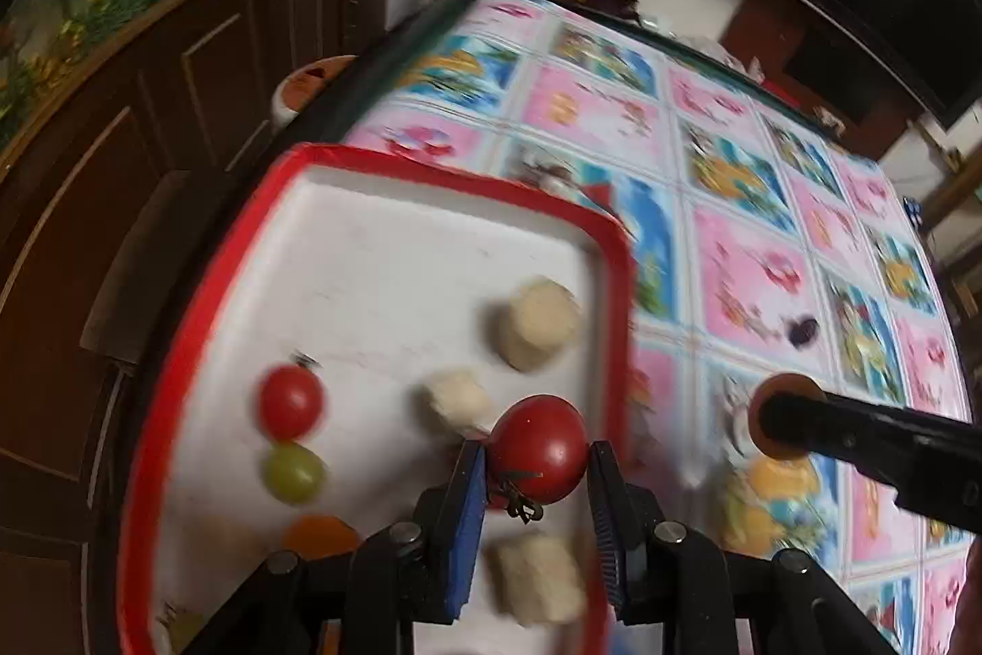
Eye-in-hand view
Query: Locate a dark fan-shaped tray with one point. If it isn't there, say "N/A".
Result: N/A
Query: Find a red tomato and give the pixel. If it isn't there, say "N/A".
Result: (539, 449)
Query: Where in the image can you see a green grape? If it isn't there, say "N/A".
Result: (294, 473)
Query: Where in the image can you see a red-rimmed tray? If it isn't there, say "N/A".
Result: (379, 162)
